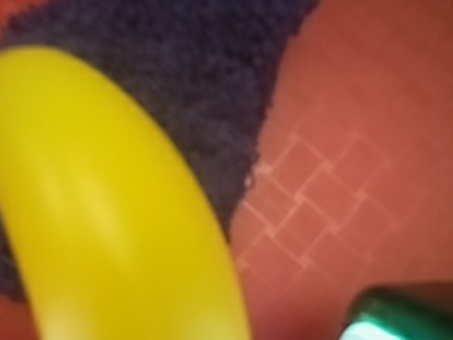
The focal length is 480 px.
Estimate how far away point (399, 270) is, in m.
0.085
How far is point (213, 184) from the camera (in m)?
0.078
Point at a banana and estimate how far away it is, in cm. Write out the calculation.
Location: (124, 299)
Edges: (30, 308), (234, 269)
Apparent size = sqrt((234 - 30)**2 + (308 - 269)**2) = 208 px
Physical size ~ 2.5 cm
Distance = focal length * physical size / apparent size = 480 * 2.5 / 208 = 5.8 cm
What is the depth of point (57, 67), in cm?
6.2
